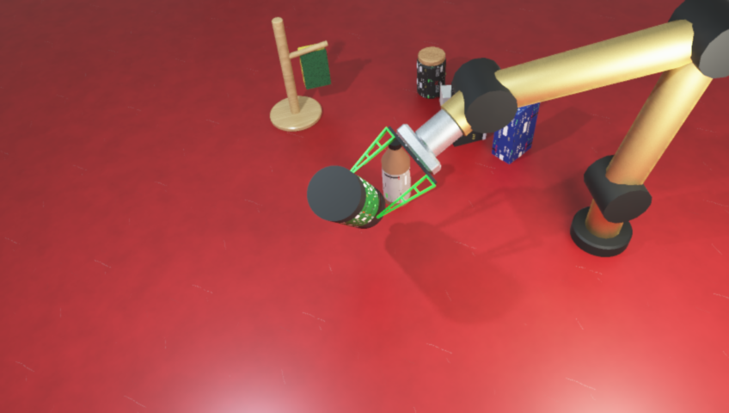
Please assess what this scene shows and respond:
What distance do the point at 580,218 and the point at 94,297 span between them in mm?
1053

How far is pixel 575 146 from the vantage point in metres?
1.40

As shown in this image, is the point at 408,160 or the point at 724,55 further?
the point at 408,160

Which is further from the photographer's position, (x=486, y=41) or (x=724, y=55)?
(x=486, y=41)

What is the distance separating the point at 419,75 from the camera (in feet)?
5.03

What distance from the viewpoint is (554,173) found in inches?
53.03

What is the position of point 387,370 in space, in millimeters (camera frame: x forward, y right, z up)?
(1039, 42, -303)

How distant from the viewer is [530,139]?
4.540 feet

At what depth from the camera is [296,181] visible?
139.1 cm

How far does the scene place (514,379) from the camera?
1.01 meters

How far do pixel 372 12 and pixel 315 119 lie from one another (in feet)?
1.97

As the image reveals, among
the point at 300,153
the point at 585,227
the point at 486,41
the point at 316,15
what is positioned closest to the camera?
the point at 585,227

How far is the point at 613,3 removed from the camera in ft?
6.05

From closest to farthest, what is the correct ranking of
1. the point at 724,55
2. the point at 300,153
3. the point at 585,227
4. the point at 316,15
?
the point at 724,55, the point at 585,227, the point at 300,153, the point at 316,15

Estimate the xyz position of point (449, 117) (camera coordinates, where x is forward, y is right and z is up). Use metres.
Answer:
(0.980, 0.148, 0.156)

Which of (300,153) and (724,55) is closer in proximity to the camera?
(724,55)

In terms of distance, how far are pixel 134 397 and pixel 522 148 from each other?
101.1 centimetres

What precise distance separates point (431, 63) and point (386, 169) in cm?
41.3

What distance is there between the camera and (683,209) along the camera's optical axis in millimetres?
1245

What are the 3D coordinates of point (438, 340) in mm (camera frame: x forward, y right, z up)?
(1072, 142, -256)

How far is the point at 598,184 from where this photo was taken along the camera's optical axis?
108.6 centimetres

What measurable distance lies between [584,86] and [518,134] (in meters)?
0.40

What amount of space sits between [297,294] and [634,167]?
69.5 centimetres
